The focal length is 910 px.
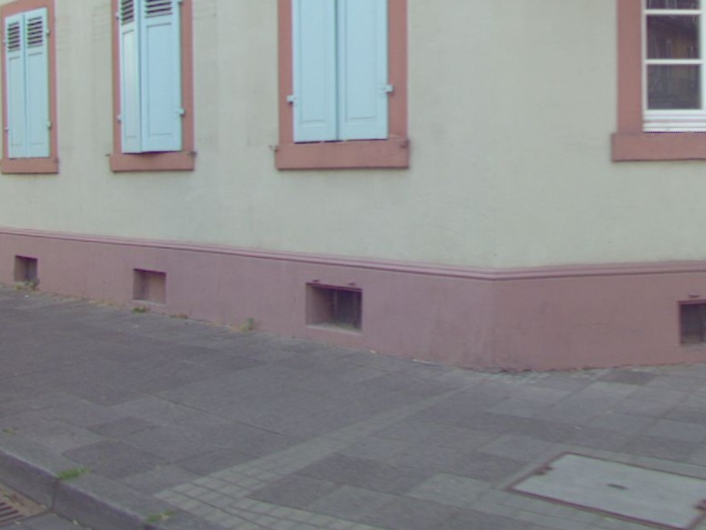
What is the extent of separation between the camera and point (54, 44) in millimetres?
9905

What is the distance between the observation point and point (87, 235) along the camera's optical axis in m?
9.63

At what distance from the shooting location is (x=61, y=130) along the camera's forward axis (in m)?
9.95

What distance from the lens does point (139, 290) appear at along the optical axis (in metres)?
9.02

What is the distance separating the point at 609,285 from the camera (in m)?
5.70

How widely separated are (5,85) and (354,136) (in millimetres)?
6004

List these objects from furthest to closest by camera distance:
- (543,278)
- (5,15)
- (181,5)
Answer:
(5,15)
(181,5)
(543,278)

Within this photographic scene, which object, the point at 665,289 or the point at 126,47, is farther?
the point at 126,47

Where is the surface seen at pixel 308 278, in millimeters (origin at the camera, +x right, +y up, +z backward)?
(-322, -90, -6995)

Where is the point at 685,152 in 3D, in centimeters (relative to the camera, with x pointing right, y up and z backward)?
(213, 69, -567)

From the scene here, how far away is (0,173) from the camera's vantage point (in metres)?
11.1

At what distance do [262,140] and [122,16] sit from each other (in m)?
2.43

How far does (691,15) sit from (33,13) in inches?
292

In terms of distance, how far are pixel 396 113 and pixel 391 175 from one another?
418 millimetres

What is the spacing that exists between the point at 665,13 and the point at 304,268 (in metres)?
3.20

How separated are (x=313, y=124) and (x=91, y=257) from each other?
3620mm

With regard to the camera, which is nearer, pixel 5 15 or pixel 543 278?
pixel 543 278

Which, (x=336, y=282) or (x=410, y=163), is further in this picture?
(x=336, y=282)

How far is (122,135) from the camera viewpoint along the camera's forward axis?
8.94 m

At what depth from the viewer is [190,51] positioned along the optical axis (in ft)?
26.4

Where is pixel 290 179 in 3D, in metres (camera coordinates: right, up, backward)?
(-0.48, 0.65, -7.14)

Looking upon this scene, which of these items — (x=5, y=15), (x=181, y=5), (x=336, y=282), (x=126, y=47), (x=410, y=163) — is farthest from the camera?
(x=5, y=15)

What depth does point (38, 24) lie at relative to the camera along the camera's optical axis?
10.1 m
